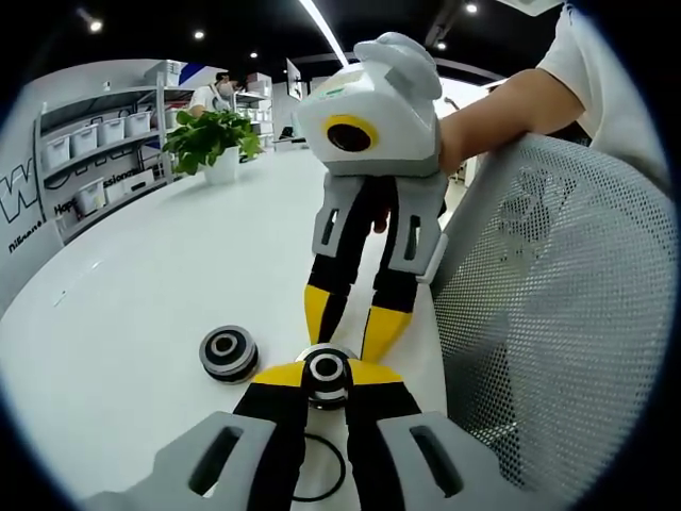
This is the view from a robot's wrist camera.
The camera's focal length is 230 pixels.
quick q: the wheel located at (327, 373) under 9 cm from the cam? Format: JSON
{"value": false}
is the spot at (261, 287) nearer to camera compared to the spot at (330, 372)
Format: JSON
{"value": false}
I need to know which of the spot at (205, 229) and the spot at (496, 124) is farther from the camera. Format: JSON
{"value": "spot at (205, 229)"}
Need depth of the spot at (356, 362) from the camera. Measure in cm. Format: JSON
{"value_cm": 10.4}
